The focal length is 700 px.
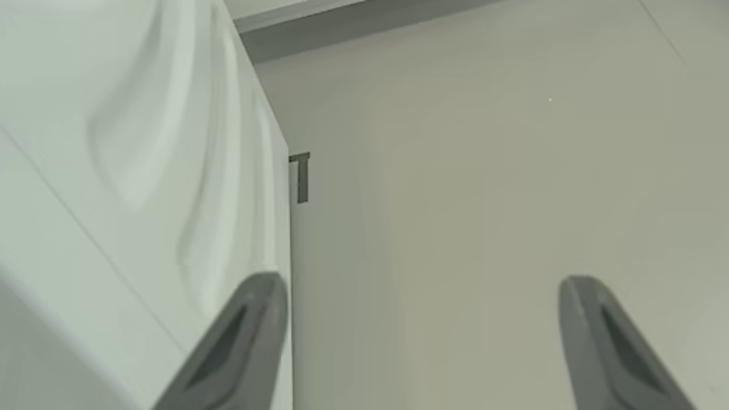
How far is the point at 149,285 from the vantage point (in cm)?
34.1

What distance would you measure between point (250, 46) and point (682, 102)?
1.871ft

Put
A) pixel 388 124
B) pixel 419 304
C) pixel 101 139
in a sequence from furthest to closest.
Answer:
pixel 388 124 > pixel 419 304 > pixel 101 139

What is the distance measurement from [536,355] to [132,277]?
0.32 meters

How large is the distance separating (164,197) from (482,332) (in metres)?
0.28

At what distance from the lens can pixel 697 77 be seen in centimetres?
69.9

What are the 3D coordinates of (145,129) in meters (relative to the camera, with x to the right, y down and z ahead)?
(-0.118, -0.041, 0.381)

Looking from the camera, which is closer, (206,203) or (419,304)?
(206,203)

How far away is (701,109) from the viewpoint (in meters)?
0.66

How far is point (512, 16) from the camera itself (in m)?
0.87

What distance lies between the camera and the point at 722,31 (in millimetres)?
742

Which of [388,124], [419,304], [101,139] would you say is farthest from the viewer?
[388,124]

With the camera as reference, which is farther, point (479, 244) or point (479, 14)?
point (479, 14)

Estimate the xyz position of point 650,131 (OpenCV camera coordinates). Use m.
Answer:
(0.272, -0.071, 0.662)

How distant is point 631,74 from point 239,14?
0.45m

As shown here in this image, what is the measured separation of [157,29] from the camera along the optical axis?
43.7 cm

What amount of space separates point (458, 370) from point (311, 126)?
37.7cm

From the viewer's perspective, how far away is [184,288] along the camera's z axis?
0.38 metres

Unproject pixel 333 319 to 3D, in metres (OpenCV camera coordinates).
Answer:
(-0.028, 0.098, 0.595)

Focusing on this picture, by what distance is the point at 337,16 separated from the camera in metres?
0.98

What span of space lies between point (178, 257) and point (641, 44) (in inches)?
23.24

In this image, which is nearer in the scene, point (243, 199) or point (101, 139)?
point (101, 139)

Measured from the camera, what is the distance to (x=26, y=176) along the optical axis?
0.26 m
